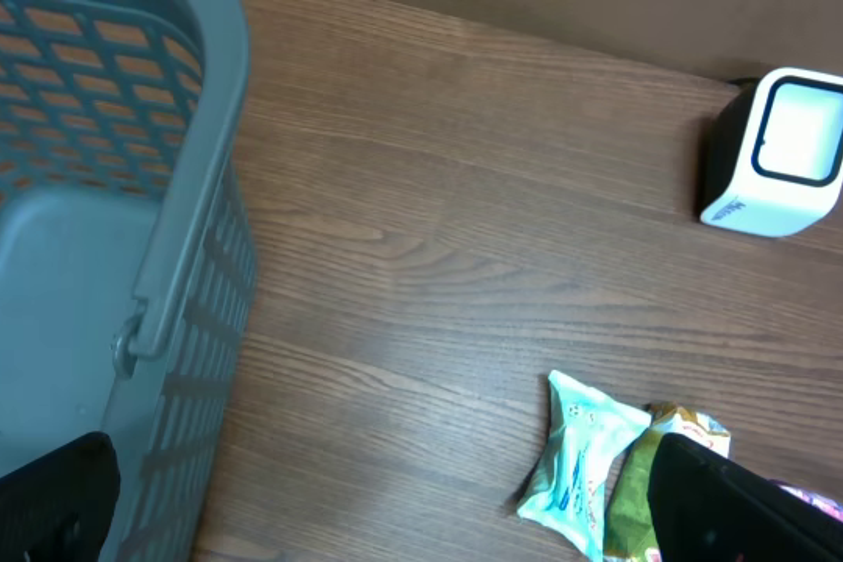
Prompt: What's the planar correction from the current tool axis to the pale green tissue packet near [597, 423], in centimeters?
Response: 17.8 cm to the right, then 20.8 cm down

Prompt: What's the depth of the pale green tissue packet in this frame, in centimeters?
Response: 40.5 cm

